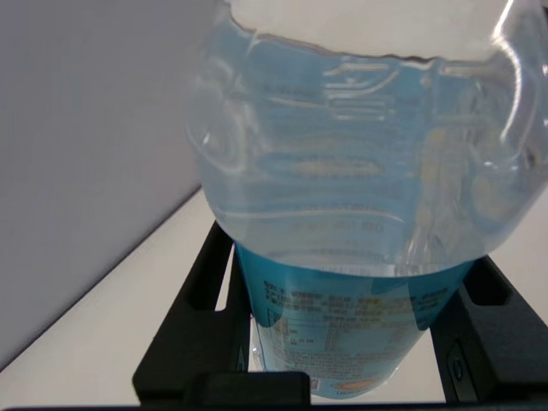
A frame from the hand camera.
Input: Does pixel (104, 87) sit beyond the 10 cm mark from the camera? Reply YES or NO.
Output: YES
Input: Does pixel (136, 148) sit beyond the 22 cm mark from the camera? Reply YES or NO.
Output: YES
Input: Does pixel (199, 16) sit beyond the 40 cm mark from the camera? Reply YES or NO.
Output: NO
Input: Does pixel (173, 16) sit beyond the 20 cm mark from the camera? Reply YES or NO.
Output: YES
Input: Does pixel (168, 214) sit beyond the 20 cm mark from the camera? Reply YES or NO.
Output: YES
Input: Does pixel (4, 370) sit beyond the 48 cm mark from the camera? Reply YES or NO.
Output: NO
